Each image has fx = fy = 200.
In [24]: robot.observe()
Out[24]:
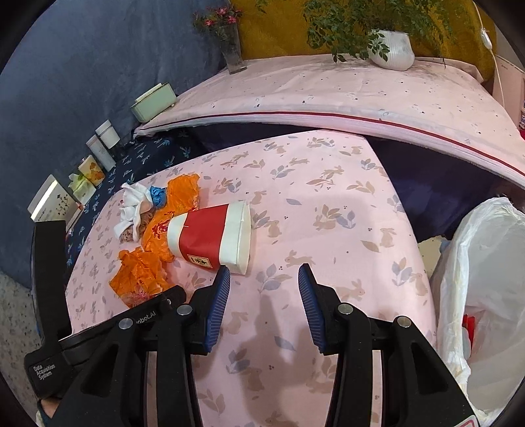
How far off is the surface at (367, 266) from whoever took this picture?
6.5 in.

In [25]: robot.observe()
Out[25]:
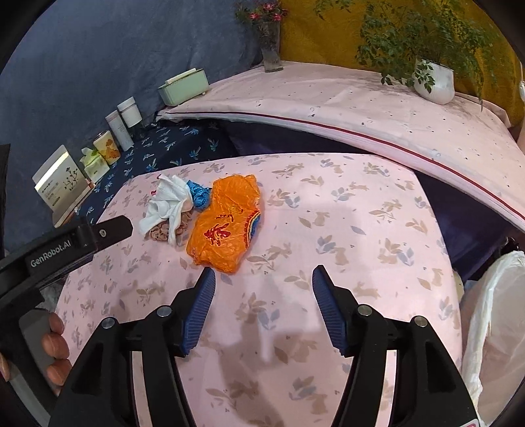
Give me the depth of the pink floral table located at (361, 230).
8.8 in.

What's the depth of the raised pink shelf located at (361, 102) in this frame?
15.4 in.

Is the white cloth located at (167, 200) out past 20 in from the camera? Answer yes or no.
No.

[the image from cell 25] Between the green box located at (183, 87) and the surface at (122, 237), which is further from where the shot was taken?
The green box located at (183, 87).

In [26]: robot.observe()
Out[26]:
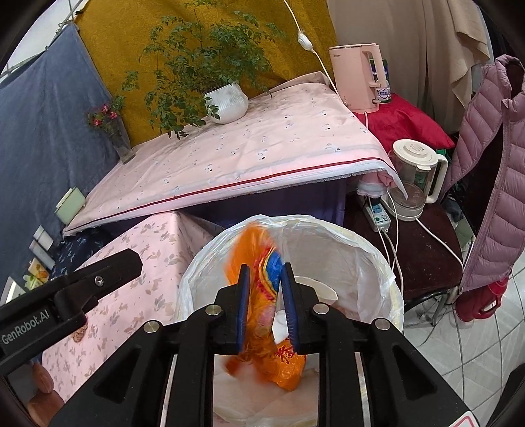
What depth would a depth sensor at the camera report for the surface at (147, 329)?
2.4 in.

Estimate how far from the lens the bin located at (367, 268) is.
8.1 in.

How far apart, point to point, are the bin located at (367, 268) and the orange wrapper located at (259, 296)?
5.9 in.

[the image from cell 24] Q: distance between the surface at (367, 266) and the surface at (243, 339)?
5.1 in.

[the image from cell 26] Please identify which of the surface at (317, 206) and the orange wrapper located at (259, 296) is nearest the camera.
The orange wrapper located at (259, 296).

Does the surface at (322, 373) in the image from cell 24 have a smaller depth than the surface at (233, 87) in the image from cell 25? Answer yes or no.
Yes.

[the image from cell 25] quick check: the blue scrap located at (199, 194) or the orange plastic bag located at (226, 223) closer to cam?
The orange plastic bag.

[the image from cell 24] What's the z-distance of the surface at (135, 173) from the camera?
22.0 in.

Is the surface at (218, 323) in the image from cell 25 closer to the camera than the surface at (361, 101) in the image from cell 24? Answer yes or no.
Yes.

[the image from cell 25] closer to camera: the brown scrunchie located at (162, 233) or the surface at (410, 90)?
The brown scrunchie located at (162, 233).

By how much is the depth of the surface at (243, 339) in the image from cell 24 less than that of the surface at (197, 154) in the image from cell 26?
14.6 in.

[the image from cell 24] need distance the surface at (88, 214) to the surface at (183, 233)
24.2 in.

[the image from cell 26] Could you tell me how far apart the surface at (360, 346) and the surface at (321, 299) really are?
10.7 in.

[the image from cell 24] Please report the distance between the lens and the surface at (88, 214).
20.3 in.

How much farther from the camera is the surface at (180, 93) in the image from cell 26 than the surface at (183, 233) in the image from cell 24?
14.4 in.

